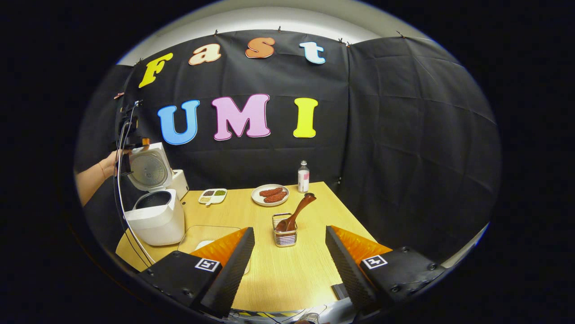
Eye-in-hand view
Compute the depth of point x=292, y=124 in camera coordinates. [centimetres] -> 90.8 cm
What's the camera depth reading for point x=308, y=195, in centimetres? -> 41.4 cm
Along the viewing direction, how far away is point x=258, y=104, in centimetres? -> 81.2 cm
